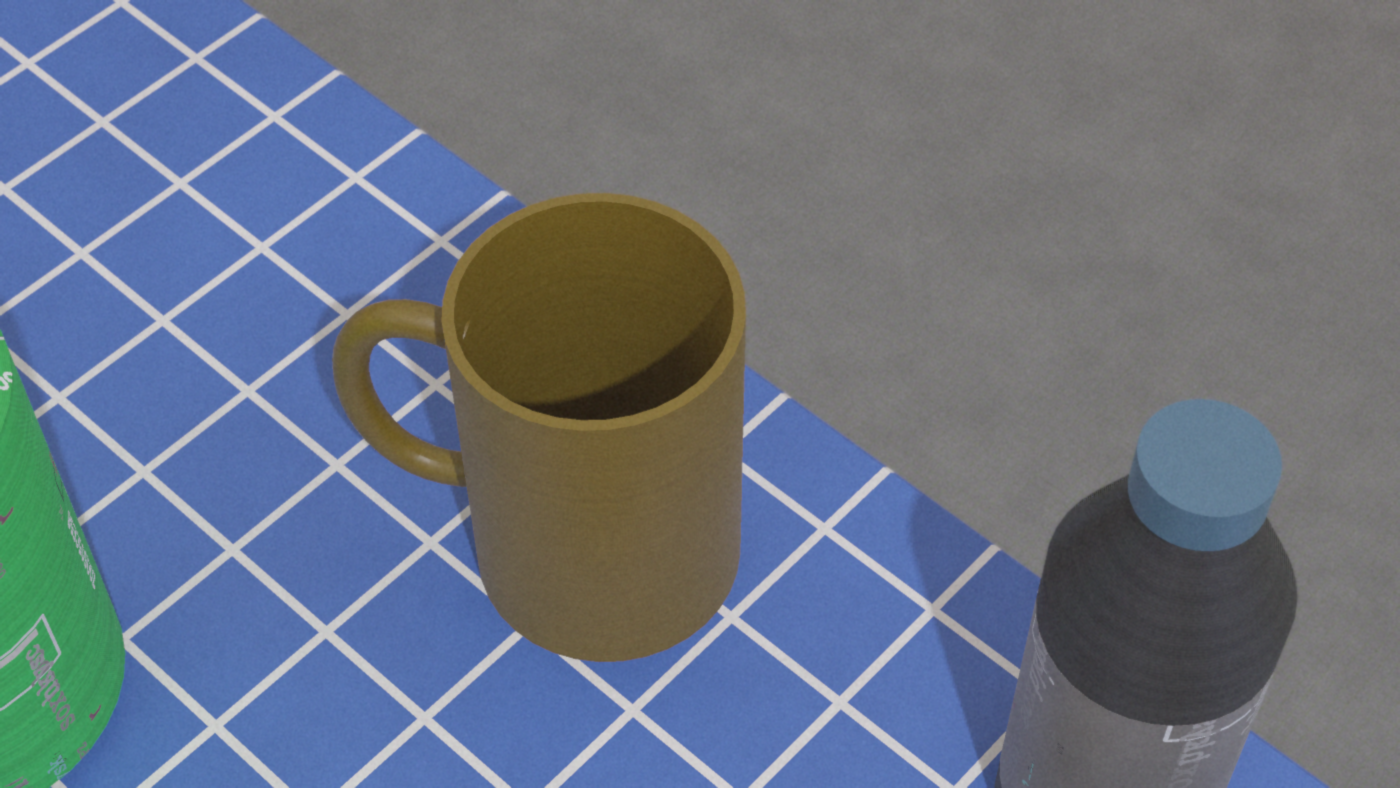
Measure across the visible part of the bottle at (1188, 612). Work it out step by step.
Real size ≈ 5.5 cm
Edges: (1040, 579), (1288, 635)
Size in pixels = √((1288 − 1040)² + (635 − 579)²) = 254 px
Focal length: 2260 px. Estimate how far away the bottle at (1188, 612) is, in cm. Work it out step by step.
Depth = focal length × real size / size in pixels = 2260 × 5.5 / 254 = 48.9 cm
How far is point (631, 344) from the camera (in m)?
0.63
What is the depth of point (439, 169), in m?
0.73
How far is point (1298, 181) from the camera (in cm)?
197.3
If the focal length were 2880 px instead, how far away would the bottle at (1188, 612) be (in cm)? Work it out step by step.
Depth = focal length × real size / size in pixels = 2880 × 5.5 / 254 = 62.4 cm
